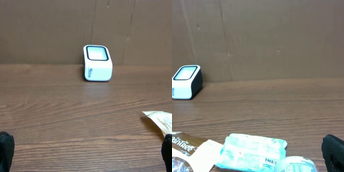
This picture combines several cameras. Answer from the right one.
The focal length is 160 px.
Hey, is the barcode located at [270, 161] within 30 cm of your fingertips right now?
yes

